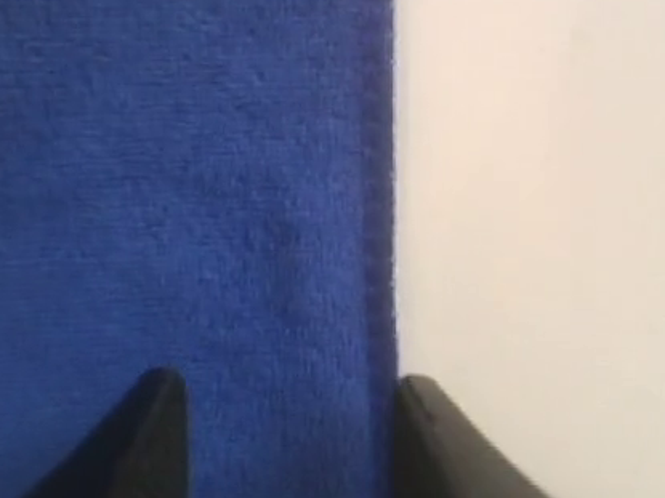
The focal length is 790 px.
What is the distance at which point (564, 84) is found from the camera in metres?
0.137

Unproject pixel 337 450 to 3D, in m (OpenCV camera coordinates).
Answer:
(0.001, 0.036, 0.141)

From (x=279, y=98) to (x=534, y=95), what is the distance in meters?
0.044

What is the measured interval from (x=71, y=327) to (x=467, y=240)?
2.75 inches

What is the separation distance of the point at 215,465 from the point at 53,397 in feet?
0.100

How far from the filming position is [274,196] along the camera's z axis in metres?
0.134

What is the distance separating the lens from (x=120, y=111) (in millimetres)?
129

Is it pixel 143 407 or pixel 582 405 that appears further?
pixel 582 405

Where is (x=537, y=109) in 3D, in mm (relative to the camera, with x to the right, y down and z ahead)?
(35, -24, 138)

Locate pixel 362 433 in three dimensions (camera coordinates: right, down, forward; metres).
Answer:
(0.005, 0.033, 0.142)

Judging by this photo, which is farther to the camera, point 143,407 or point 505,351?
point 505,351

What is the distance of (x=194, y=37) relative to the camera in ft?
0.423

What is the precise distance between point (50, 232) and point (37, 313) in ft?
0.046

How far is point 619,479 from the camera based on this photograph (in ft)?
0.488

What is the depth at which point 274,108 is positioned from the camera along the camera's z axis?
132mm

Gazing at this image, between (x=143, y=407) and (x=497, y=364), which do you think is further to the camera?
(x=497, y=364)

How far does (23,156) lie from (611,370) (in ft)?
0.357

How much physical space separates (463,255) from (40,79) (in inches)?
3.06

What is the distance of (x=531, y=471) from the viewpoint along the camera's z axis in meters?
0.147

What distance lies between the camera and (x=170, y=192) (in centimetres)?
13.2

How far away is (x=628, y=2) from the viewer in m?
0.137
